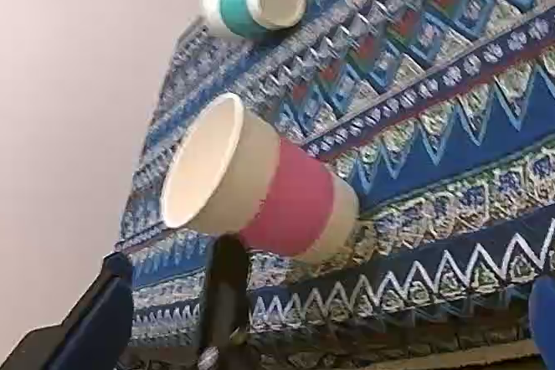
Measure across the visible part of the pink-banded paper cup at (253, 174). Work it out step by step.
Physical span: about 10.9 cm
Edges: (175, 154), (358, 201)
Span in the image = sqrt((358 - 175)^2 + (201 - 154)^2) = 189 px
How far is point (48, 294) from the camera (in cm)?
79.6
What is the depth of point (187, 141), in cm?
29.0
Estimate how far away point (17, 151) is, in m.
0.850
